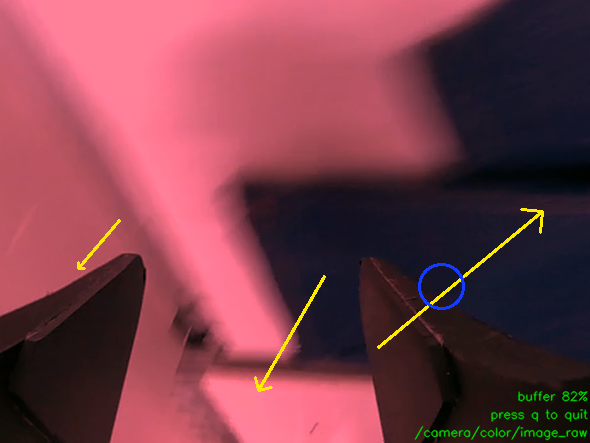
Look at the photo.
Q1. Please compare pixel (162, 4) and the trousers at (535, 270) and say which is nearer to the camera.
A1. pixel (162, 4)

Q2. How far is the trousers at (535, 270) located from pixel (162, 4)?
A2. 20.5 cm

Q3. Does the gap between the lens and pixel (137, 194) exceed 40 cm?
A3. no

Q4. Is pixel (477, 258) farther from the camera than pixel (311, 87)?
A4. yes

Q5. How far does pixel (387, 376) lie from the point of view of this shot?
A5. 11.7 cm

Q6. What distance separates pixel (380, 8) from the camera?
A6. 17.5 cm

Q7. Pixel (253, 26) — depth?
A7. 18.6 cm

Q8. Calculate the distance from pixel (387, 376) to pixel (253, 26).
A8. 13.3 cm

